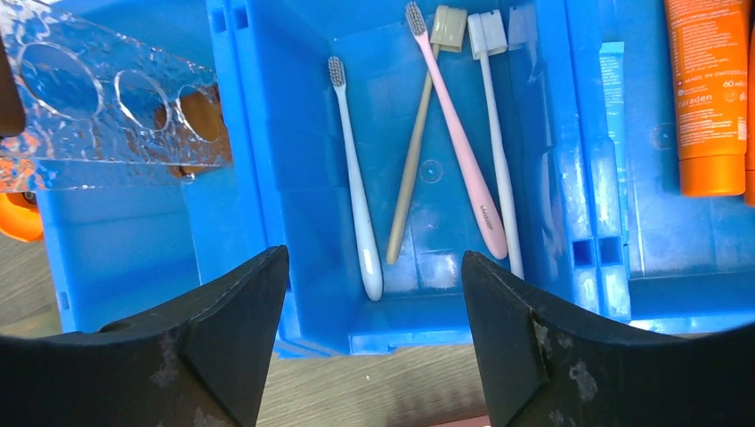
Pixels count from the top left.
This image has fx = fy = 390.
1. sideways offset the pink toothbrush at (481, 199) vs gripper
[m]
0.073 metres to the right
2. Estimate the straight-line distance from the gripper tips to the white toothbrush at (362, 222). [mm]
About 140 millimetres
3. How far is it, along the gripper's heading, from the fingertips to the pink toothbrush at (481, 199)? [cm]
About 9.6 centimetres
